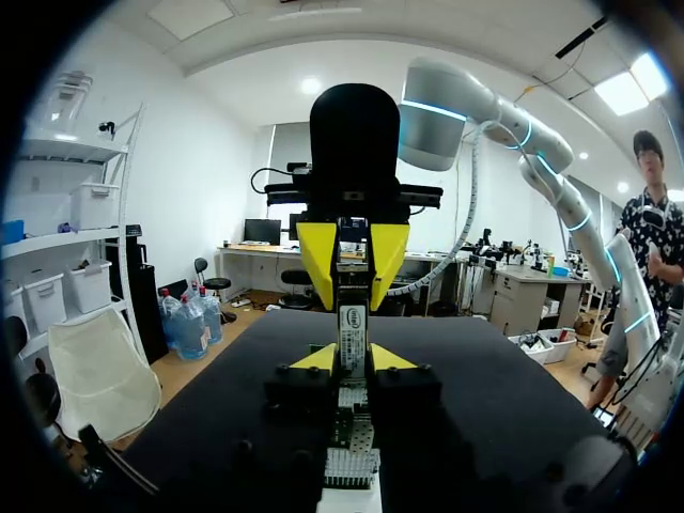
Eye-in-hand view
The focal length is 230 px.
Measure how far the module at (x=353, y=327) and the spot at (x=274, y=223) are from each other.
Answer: about 319 centimetres
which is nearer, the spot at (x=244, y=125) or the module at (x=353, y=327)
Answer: the module at (x=353, y=327)
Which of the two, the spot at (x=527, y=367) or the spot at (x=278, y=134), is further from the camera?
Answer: the spot at (x=278, y=134)
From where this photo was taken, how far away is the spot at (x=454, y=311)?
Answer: about 233 centimetres
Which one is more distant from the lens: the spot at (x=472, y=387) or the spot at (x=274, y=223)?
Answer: the spot at (x=274, y=223)
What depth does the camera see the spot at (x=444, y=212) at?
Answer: about 286 centimetres
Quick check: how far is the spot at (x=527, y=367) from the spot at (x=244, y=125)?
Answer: about 366 centimetres
